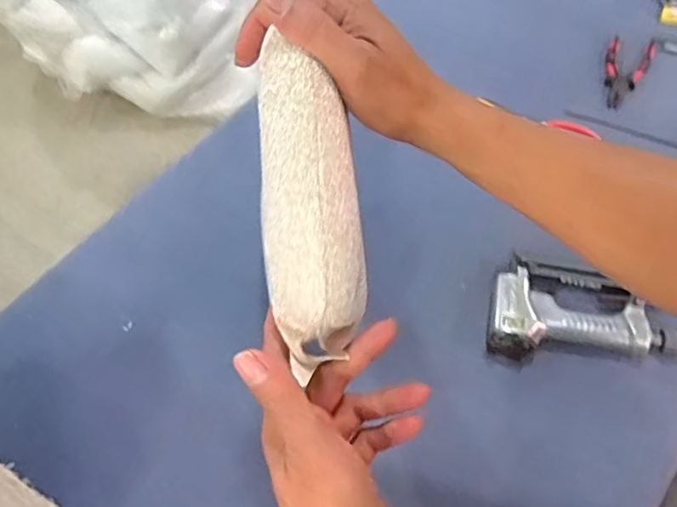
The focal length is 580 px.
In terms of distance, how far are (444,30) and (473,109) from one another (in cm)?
74.4

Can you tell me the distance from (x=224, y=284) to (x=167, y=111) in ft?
4.721

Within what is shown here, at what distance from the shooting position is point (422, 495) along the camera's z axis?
0.604 meters

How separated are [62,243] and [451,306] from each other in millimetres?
1536

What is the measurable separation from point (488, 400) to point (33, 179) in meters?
1.853

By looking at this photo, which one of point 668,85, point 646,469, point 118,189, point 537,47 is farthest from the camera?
point 118,189

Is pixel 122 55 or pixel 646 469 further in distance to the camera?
pixel 122 55

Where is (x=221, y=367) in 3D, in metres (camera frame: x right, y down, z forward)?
(-0.144, 0.140, 0.720)

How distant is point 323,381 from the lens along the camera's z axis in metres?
0.346

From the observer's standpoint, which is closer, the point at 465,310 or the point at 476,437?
the point at 476,437

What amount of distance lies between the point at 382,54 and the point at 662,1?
91.0 cm

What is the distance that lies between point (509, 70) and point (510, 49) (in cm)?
5.2

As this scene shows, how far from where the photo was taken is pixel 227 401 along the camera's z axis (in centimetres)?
70.2

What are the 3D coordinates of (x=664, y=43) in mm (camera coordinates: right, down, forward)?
(514, -330, 920)

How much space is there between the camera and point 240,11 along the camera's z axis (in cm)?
189.0

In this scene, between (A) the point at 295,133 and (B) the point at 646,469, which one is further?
(B) the point at 646,469

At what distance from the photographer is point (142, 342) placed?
0.728 m

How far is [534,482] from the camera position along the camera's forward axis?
60.7cm

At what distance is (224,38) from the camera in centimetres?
188.8

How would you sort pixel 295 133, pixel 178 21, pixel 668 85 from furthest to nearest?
pixel 178 21
pixel 668 85
pixel 295 133

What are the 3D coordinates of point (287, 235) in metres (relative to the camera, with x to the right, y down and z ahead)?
(-0.027, -0.010, 0.309)

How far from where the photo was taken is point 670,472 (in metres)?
0.591

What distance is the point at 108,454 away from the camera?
0.654 metres
